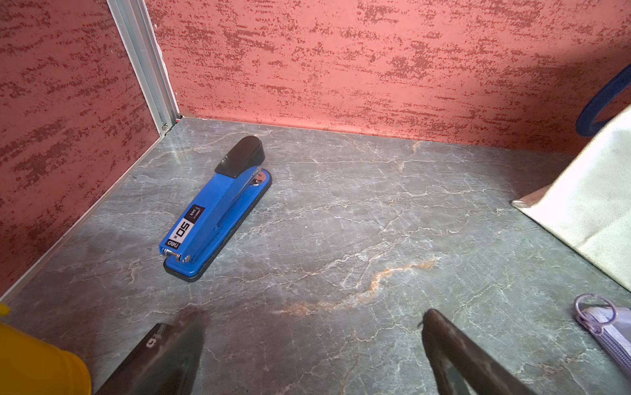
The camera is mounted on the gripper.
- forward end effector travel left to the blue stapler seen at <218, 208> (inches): 4.7
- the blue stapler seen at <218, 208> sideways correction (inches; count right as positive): -3.5
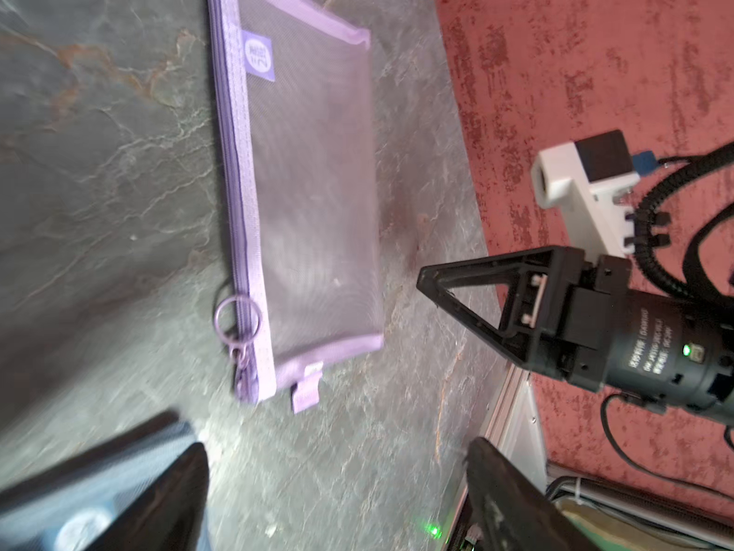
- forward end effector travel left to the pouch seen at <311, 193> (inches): 5.6
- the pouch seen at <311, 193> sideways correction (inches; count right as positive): -0.7
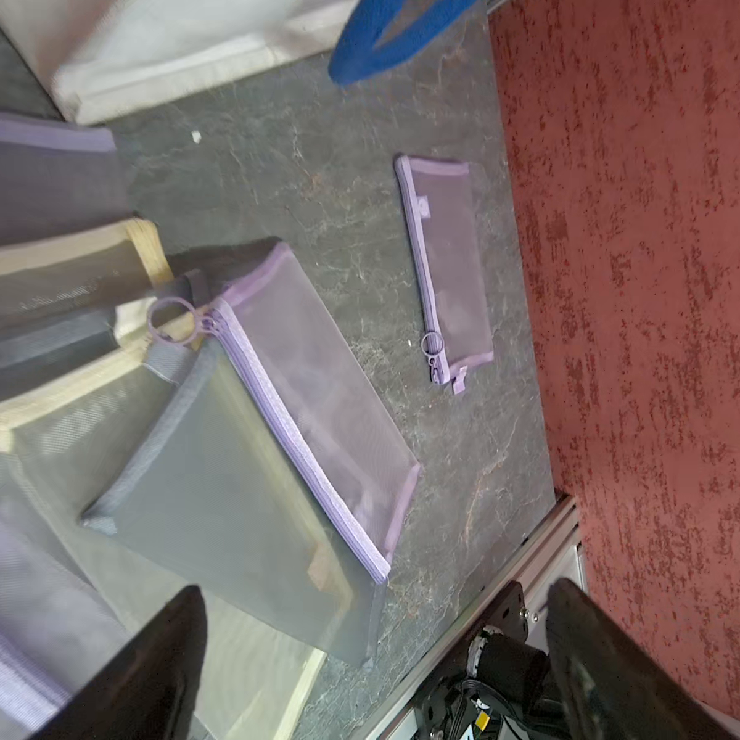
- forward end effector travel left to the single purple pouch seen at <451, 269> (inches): 15.1
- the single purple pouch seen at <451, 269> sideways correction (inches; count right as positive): 3.1
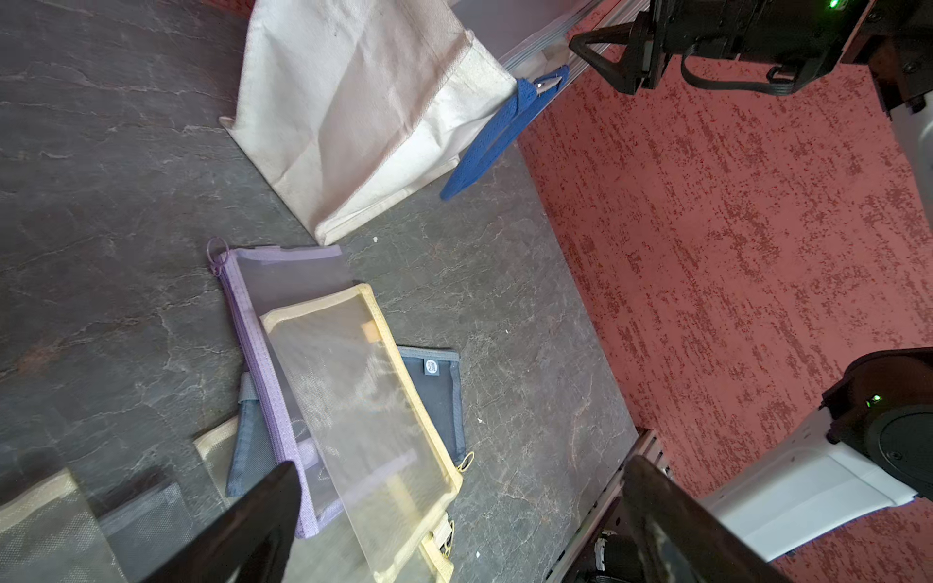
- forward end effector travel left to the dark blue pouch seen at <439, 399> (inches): 8.8
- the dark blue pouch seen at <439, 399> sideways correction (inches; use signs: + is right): -1.1
